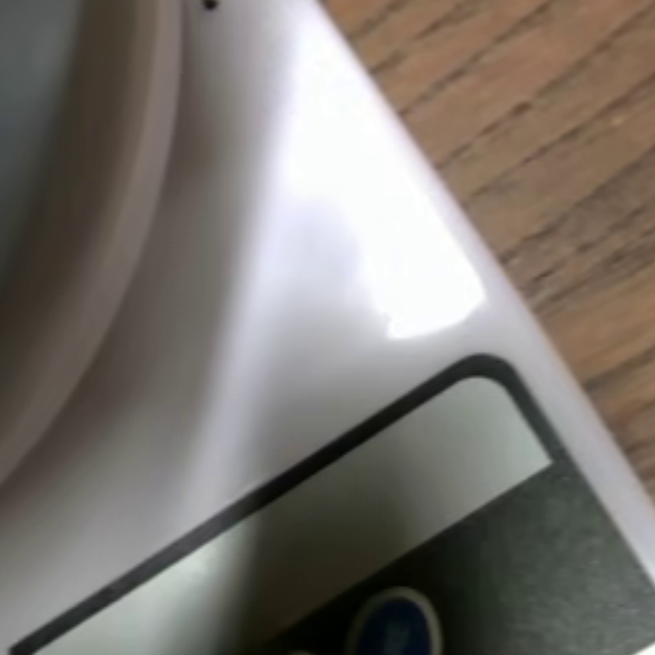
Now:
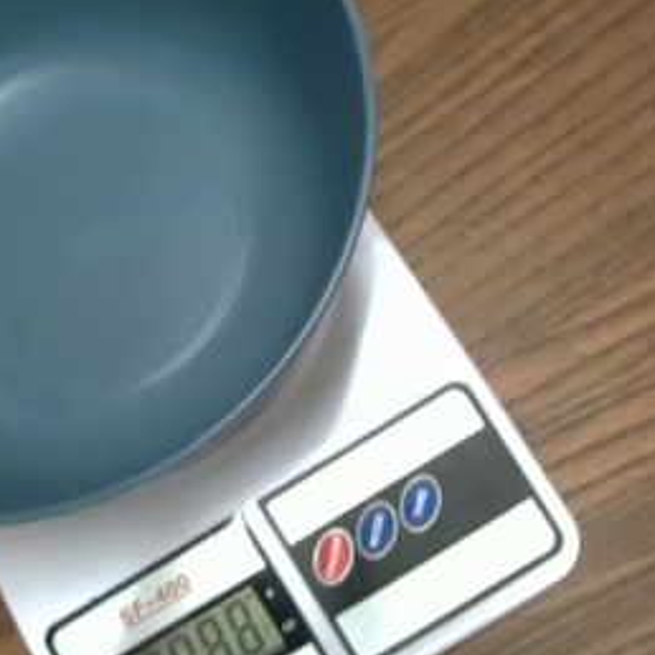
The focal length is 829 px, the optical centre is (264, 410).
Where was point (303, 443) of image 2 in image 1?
[113, 507]
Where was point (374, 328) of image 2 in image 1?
[274, 224]
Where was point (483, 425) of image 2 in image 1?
[547, 463]
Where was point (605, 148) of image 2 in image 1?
out of view
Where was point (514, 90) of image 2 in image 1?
out of view
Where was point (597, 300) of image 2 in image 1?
out of view
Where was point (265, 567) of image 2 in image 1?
out of view
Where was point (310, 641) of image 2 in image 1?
out of view
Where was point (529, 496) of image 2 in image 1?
out of view
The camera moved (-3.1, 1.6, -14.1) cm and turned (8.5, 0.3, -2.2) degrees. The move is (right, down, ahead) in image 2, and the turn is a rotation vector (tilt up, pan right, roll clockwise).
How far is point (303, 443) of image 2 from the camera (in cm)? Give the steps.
In image 1: (113, 507)
Lens distortion: small
Corrected for the turn = (113, 507) rotated by (-8.5, -0.3, 2.2) degrees = (98, 629)
Parallax in x = 98 - 303 = -205 px
Pixels from centre = 98 - 264 = -166 px
Depth = (focal length · move right - pixels from centre · move ahead) / parallax = (829 · (-3.1) - (-166) · (-14.1)) / (-205) = (-2569.9 - 2340.6) / (-205) = -4910.5 / (-205) = 24.0 cm
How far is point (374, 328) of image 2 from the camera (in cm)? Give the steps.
In image 1: (274, 224)
Lens distortion: small
Corrected for the turn = (274, 224) rotated by (-8.5, -0.3, 2.2) degrees = (274, 350)
Parallax in x = 274 - 374 = -100 px
Pixels from centre = 274 - 264 = 10 px
Depth = (focal length · move right - pixels from centre · move ahead) / parallax = (829 · (-3.1) - 10 · (-14.1)) / (-100) = (-2569.9 - (-141)) / (-100) = -2428.9 / (-100) = 24.3 cm
